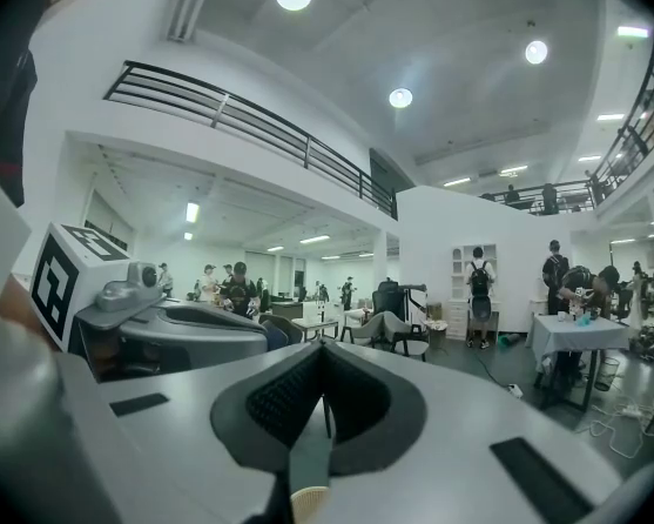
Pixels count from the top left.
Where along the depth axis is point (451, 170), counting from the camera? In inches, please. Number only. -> 246.9
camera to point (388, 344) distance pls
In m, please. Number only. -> 2.914
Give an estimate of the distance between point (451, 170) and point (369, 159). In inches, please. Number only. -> 184.8
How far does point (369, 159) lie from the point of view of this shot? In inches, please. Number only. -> 177.8
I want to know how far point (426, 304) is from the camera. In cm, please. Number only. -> 330.6
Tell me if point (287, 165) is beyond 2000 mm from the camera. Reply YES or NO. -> YES
